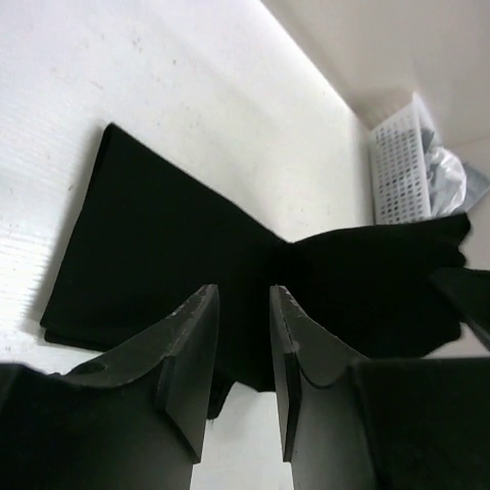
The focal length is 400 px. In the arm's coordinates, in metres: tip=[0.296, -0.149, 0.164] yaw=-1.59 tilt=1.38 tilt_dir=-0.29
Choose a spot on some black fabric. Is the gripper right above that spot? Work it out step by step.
Black fabric: at (156, 235)
Spot straight below the gripper: (46, 331)
Offset right in the picture: about 0.067 m
Offset up in the picture: about 0.082 m
Picture right, in the arm's axes = (cos(yaw), sin(yaw)) = (cos(-1.59), sin(-1.59)) = (-0.019, -1.000)
Picture up, in the arm's axes = (-sin(yaw), cos(yaw)) = (1.000, -0.019)
Move = offset right * picture right + offset up * picture up = 0.067 * (-0.019, -1.000) + 0.082 * (1.000, -0.019) = (0.081, -0.069) m
New position = tip + move = (0.296, -0.149) + (0.081, -0.069) = (0.377, -0.218) m
Length of the move = sqrt(0.081^2 + (-0.069)^2) = 0.106 m
Lined up (within 0.02 m)? 0.106 >= 0.02, so no
